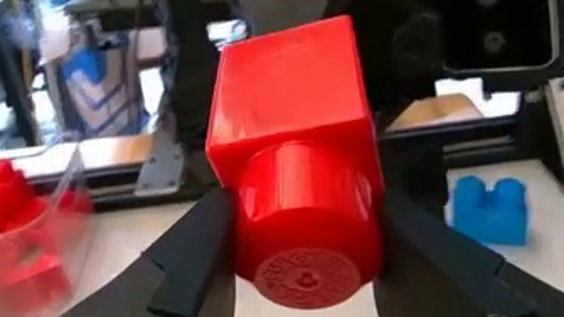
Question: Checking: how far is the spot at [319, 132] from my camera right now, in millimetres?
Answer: 98 mm

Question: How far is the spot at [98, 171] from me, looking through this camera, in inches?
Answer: 26.0 in

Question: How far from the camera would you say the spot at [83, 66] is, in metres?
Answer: 2.349 m

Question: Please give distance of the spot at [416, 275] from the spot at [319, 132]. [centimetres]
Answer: 3.0 cm

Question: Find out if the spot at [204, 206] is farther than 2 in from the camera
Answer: yes

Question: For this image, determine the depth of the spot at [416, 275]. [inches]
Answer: 3.2 in

